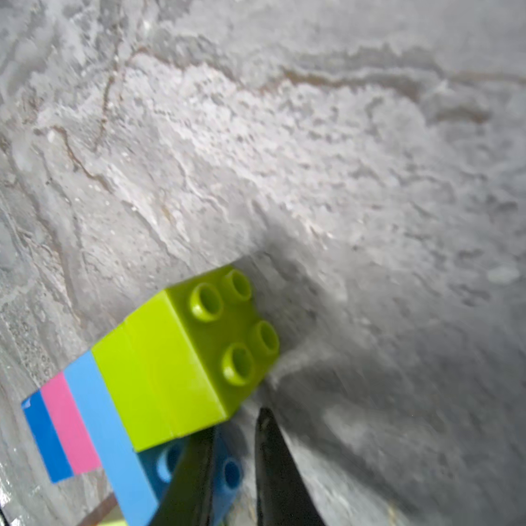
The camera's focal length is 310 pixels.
[INFO] lens-to-lime green brick at pixel column 202, row 340 distance: 3 inches.
[INFO] length estimate for the lime green brick at pixel column 202, row 340: 2 inches.
[INFO] the blue brick at pixel column 48, row 443 depth estimate: 5 inches.
